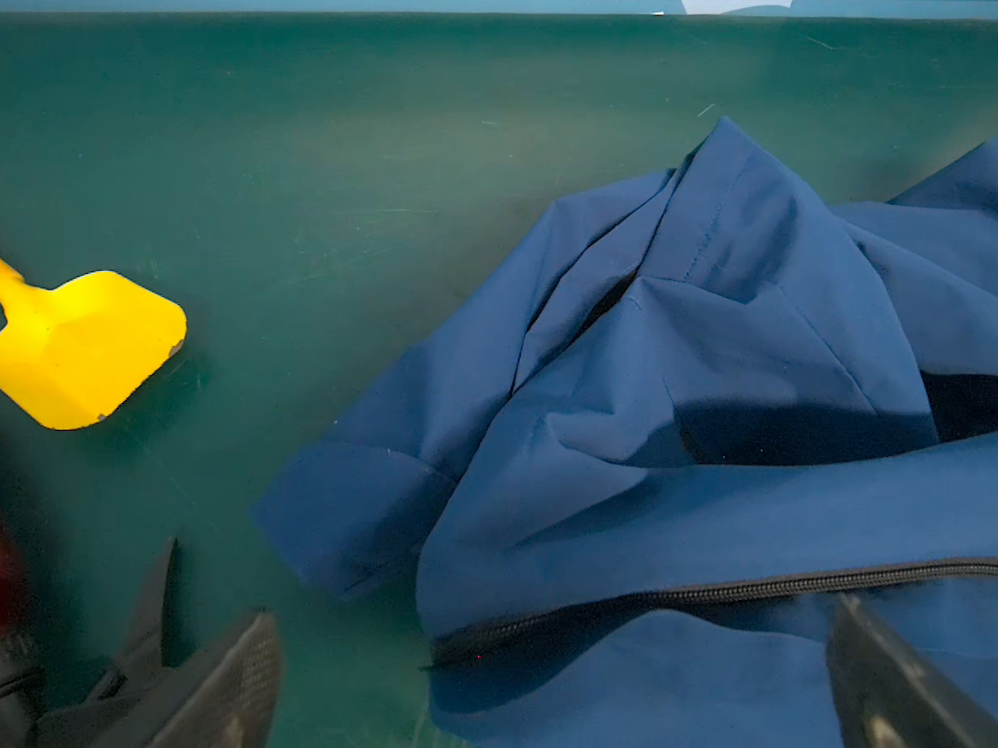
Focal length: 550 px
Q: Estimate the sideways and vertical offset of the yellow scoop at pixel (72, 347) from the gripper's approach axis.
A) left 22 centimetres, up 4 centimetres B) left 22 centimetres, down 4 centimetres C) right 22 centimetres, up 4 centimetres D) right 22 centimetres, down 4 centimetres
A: B
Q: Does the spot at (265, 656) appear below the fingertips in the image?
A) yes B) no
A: A
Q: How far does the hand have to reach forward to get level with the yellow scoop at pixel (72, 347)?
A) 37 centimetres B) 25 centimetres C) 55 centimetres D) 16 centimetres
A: D
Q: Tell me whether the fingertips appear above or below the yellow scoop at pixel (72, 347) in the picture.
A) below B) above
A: A
